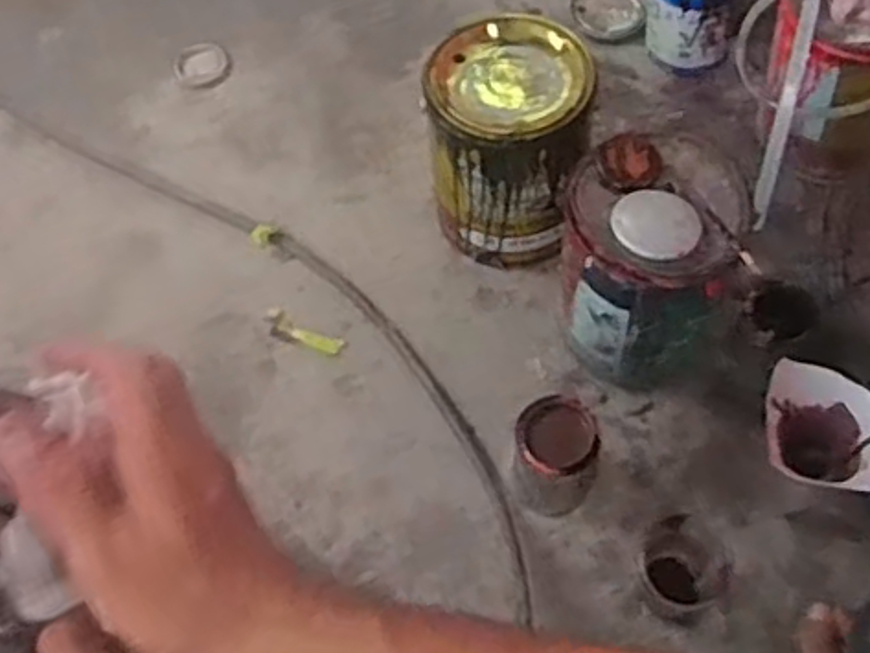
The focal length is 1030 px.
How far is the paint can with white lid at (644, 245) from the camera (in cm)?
97.1
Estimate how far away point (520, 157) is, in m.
0.97
